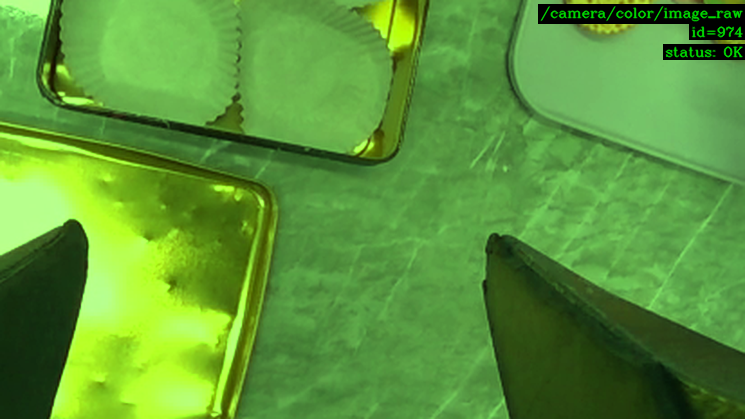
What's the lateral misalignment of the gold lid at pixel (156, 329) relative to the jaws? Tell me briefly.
It comes to 7.7 cm to the left.
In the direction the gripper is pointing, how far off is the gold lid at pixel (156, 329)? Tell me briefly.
Something like 8.6 cm.
